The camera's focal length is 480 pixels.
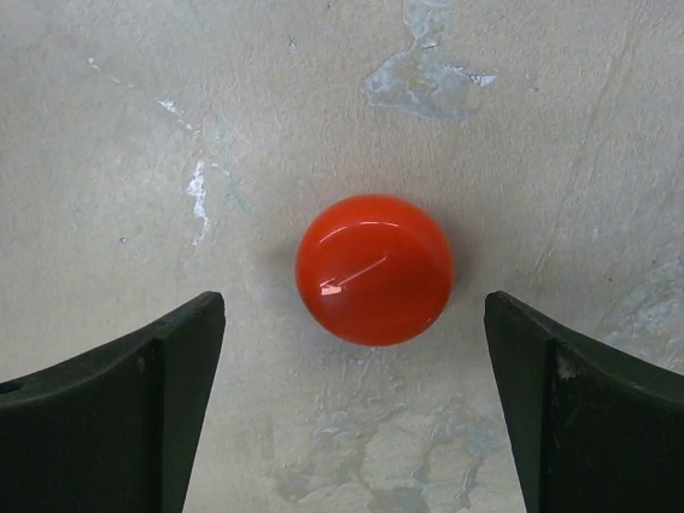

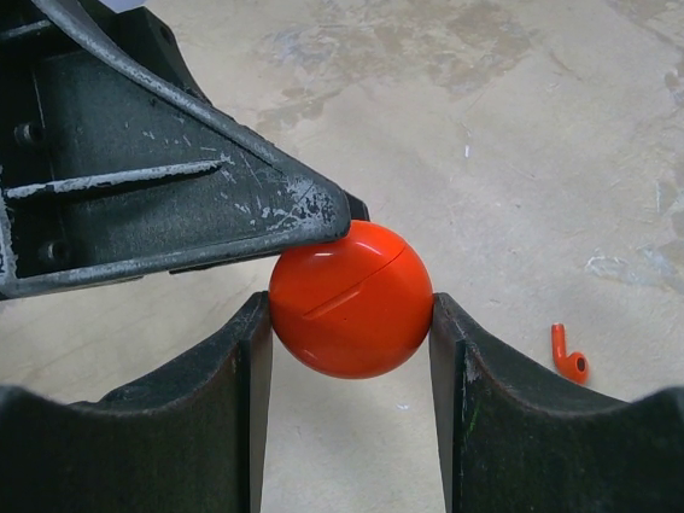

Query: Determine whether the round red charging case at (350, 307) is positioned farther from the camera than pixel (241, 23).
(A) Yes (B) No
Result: (B) No
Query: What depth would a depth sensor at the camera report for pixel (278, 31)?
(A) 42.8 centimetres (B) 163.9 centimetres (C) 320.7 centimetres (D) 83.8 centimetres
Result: (A) 42.8 centimetres
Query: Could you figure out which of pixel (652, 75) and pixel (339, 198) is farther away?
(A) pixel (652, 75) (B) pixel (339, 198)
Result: (A) pixel (652, 75)
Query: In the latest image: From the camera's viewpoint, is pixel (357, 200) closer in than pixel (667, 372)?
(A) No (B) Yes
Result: (B) Yes
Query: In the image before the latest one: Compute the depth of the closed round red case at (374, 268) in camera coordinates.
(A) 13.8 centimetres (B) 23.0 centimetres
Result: (A) 13.8 centimetres
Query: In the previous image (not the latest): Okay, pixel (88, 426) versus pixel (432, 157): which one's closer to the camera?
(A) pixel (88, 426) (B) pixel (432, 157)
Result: (A) pixel (88, 426)
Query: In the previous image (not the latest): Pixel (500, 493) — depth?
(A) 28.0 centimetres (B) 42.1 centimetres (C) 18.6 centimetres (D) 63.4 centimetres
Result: (C) 18.6 centimetres
